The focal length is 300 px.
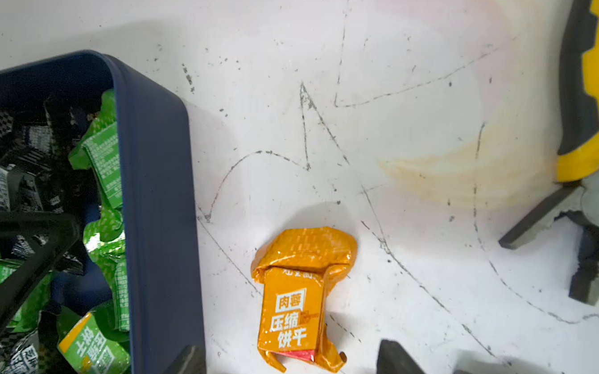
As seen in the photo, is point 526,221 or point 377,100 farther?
point 377,100

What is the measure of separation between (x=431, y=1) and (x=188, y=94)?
157mm

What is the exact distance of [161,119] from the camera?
164 millimetres

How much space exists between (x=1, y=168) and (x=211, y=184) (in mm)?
122

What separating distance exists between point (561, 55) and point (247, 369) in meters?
0.236

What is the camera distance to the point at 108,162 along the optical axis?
0.540 feet

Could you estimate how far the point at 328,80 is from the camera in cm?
18.4

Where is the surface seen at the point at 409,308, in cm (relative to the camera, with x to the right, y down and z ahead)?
(6.1, 6.3, 16.9)

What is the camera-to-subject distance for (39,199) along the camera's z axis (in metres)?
0.172

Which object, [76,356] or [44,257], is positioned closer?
[44,257]

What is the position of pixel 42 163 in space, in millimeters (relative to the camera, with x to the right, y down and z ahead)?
(-154, -13, 173)

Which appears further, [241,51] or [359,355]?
[241,51]

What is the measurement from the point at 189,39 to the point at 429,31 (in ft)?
0.498

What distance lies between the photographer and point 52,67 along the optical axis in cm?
15.4

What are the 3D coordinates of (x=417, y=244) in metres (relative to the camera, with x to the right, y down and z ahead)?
(0.065, 0.030, 0.170)

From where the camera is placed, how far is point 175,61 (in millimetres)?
203

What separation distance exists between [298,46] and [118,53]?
13.1cm

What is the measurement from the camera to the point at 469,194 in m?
0.167

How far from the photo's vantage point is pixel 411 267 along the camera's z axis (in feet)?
0.557

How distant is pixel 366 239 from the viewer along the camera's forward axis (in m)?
0.175

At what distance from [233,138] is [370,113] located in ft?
0.283
